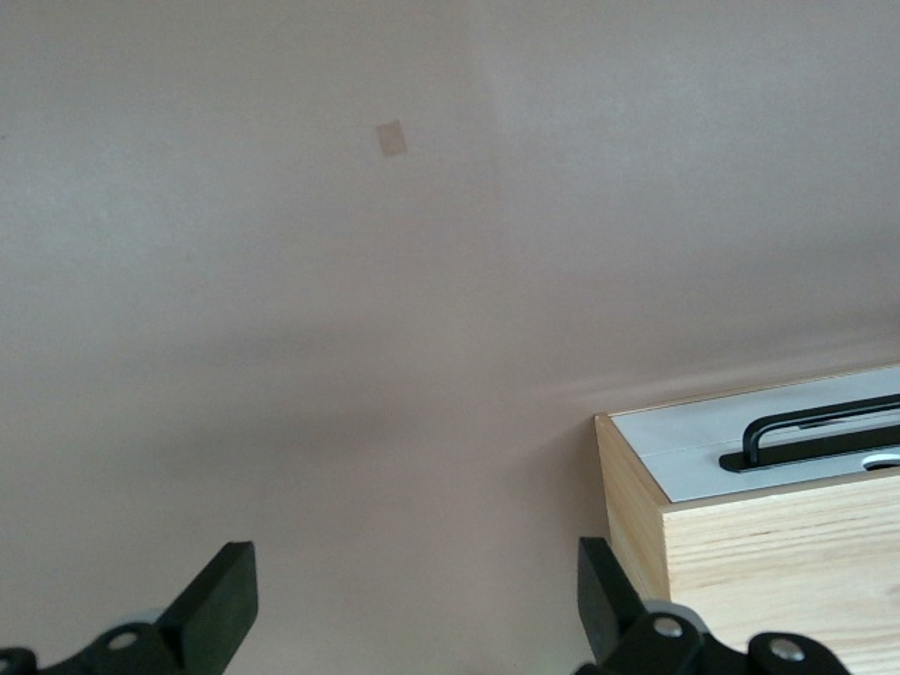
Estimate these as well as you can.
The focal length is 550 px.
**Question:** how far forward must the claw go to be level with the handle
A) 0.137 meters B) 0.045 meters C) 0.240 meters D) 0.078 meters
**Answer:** C

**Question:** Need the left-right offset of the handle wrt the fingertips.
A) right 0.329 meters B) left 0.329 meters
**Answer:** A

